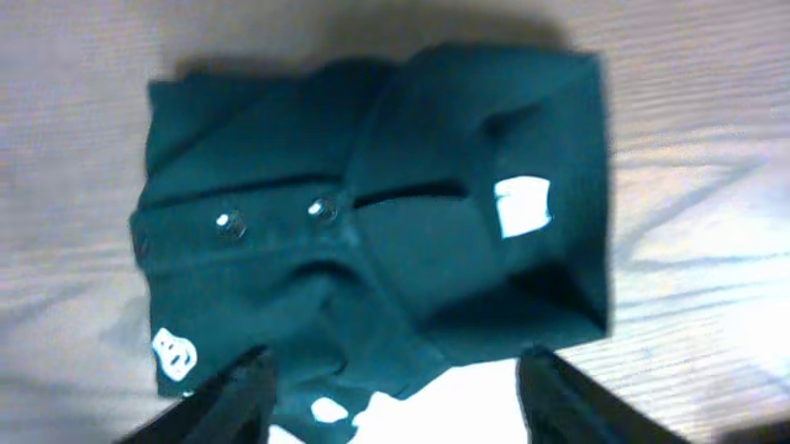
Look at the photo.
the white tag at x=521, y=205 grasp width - 2.7 cm.
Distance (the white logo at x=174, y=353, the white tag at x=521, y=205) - 19.0 cm.
